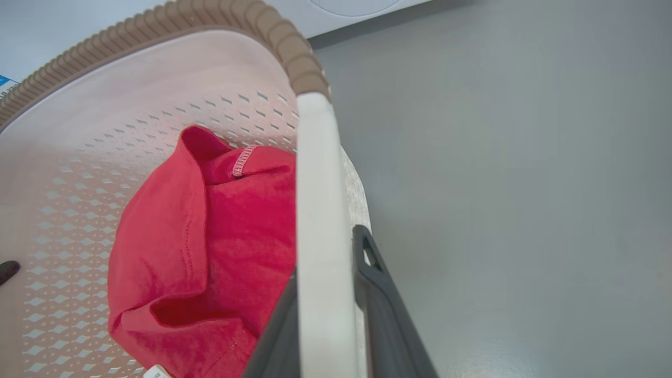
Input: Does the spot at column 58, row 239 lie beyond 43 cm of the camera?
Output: Nope
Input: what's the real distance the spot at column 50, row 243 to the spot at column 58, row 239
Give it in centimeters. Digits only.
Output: 0.6
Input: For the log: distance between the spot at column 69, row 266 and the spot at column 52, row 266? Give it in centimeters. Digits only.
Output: 1.2
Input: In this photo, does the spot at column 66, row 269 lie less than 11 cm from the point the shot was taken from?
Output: Nope
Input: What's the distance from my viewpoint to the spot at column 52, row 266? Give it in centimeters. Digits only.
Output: 19.6
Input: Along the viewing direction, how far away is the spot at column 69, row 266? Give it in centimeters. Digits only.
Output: 20.1
